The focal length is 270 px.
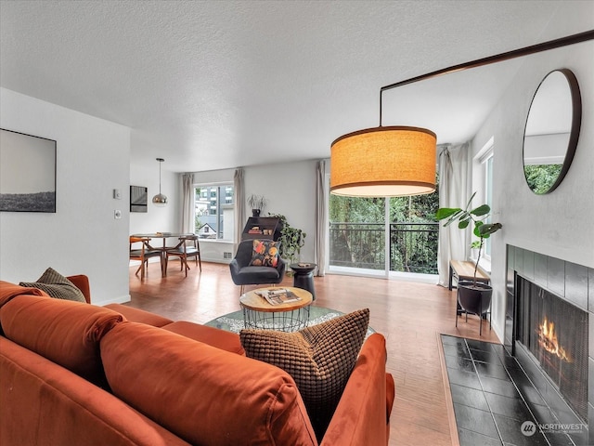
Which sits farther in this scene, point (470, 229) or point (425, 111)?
point (470, 229)

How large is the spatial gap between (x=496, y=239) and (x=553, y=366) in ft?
4.72

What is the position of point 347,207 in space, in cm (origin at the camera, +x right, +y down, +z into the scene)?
(102, -31, 555)

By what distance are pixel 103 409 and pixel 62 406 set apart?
0.17 m

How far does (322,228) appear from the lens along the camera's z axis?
551 centimetres

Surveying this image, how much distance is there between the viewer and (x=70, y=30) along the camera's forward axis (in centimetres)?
184

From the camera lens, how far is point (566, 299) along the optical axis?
1.49 metres

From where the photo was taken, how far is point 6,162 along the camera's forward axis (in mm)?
2627

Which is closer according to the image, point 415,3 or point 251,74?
point 415,3

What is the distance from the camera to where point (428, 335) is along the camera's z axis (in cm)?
268

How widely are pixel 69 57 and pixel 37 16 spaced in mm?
446

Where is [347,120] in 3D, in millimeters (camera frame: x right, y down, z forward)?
(633, -1283, 3430)

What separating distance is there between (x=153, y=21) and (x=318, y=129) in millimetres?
2378

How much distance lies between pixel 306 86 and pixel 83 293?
2559mm

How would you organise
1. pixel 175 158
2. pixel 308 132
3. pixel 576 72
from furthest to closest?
pixel 175 158, pixel 308 132, pixel 576 72

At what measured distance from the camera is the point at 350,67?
224 cm

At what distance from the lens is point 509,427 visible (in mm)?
1522

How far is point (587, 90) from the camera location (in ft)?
4.47

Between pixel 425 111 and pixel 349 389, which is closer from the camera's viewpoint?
pixel 349 389

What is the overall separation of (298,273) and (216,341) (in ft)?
7.16

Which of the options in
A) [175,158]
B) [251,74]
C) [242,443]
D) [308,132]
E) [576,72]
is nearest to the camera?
[242,443]

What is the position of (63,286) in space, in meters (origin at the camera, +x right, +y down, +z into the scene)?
(-1.40, 0.38, 1.64)

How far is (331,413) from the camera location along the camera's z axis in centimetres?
85
